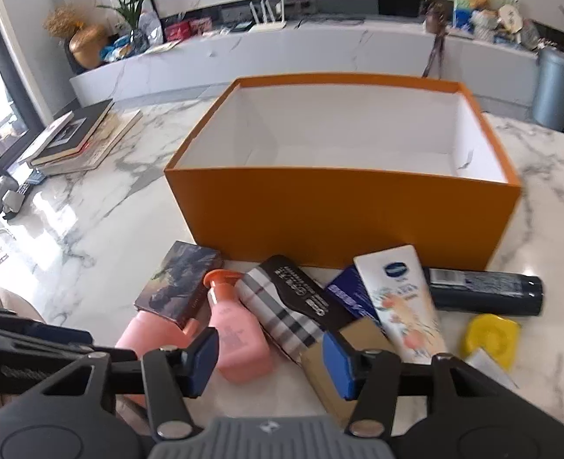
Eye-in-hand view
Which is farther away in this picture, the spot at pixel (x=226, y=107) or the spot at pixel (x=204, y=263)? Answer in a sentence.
The spot at pixel (x=226, y=107) is further.

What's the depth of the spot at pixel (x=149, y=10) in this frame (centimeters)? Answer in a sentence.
That's 170.9 centimeters.

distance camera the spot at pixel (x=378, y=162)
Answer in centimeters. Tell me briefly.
41.8 centimeters.

